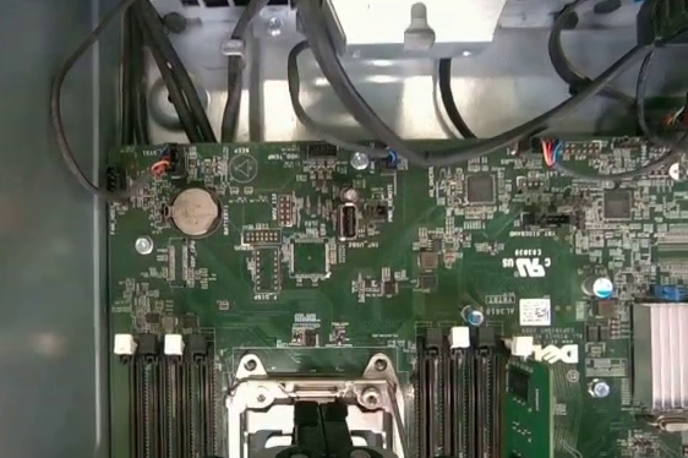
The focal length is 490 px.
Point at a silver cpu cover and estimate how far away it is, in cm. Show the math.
Location: (659, 321)
Edges: (660, 304), (660, 410)
Apparent span = 410 - 304 = 106 px
Real span: about 4.4 cm
Depth = focal length * real span / apparent span = 490 * 4.4 / 106 = 20.3 cm
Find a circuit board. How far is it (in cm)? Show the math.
Location: (316, 256)
Edges: (111, 322), (631, 329)
Apparent span = sqrt((631 - 111)^2 + (329 - 322)^2) = 520 px
Real span: about 22.4 cm
Depth = focal length * real span / apparent span = 490 * 22.4 / 520 = 21.1 cm
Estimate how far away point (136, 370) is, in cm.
20.8
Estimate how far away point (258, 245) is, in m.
0.211
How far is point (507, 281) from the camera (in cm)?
20.7
